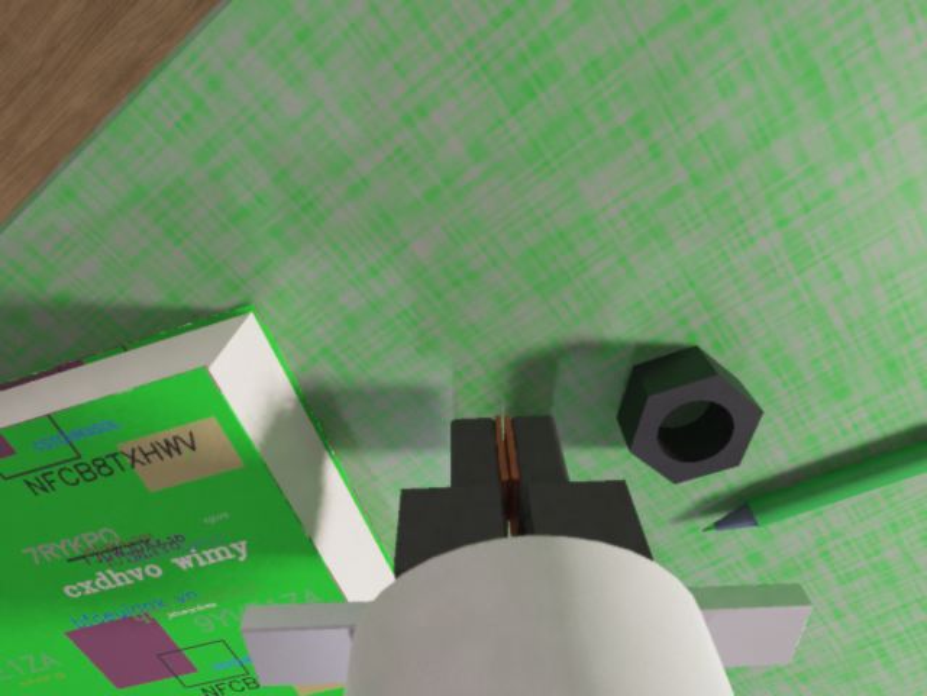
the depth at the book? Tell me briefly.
Maybe 15.6 cm.

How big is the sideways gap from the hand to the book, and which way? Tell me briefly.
Should be 8.7 cm to the left.

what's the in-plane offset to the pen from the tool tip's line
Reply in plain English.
10.2 cm to the right and 2.0 cm down in the gripper frame.

